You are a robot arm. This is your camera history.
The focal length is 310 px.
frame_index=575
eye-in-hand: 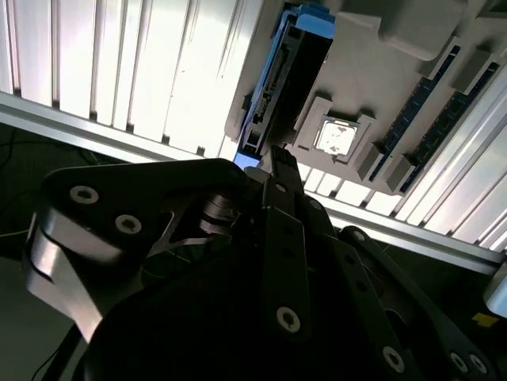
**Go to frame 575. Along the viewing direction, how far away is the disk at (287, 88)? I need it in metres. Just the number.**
0.154

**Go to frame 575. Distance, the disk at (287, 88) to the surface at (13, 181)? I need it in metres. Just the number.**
1.623

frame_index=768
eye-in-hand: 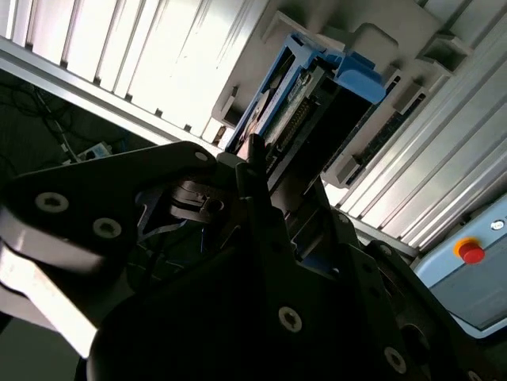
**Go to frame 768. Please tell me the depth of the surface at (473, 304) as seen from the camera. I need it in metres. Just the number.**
0.514

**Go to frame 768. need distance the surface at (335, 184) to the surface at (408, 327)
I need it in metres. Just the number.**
0.340

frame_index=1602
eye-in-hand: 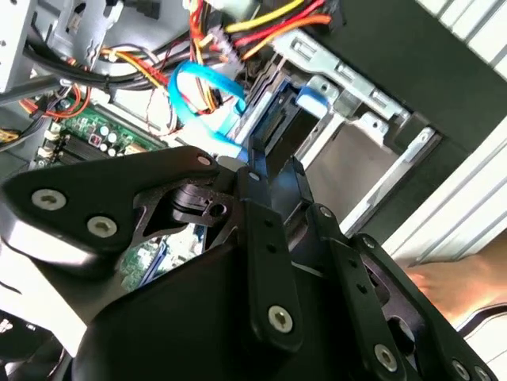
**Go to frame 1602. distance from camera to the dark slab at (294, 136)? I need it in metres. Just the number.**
0.177

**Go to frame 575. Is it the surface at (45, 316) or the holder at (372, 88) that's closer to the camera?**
holder at (372, 88)

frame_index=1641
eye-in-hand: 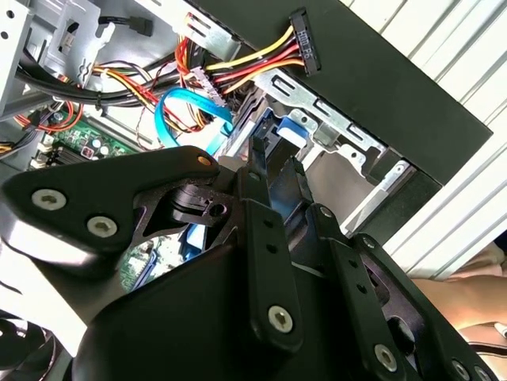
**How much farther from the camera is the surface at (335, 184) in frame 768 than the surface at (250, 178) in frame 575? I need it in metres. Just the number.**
0.299

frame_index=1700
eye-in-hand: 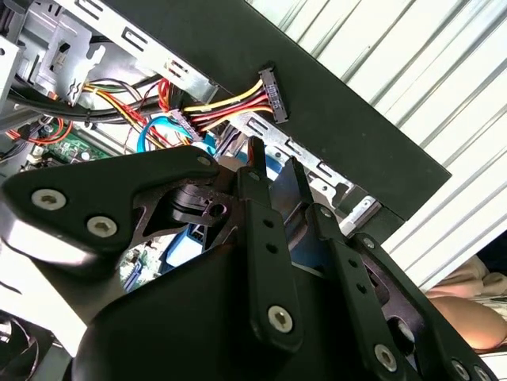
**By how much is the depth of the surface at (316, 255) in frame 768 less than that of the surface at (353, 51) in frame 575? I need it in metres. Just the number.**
0.158

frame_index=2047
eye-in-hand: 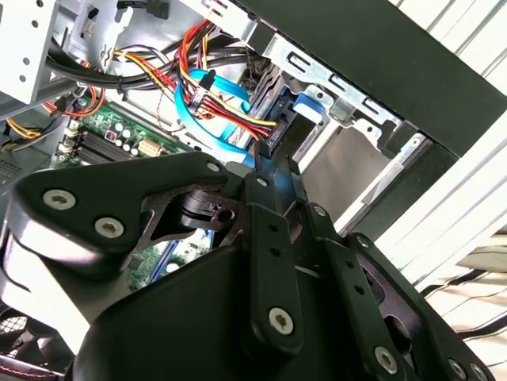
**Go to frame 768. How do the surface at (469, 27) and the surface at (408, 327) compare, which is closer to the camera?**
surface at (408, 327)

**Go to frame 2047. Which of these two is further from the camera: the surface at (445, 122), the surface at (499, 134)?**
surface at (499, 134)

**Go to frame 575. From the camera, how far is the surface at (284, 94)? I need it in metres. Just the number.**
0.156

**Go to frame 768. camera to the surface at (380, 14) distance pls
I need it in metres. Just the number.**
0.327

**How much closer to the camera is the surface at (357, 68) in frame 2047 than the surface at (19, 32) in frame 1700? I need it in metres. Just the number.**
0.047

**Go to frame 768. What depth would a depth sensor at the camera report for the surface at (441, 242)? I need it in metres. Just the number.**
0.462

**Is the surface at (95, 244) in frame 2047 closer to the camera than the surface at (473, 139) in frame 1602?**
yes

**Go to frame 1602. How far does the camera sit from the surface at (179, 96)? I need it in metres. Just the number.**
0.159

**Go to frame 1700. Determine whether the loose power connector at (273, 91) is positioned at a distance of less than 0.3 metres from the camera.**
yes

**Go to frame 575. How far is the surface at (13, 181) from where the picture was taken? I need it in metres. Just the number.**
1.371

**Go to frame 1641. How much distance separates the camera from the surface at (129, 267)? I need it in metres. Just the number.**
0.385

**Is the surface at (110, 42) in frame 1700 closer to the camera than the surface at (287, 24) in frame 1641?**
no

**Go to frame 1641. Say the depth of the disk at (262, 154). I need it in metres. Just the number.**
0.144

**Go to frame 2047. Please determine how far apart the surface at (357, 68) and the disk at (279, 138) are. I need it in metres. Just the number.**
0.059

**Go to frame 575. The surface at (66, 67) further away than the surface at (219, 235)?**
yes

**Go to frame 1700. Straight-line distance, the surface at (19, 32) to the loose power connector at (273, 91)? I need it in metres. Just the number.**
0.178

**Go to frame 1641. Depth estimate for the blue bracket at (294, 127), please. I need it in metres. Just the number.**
0.167

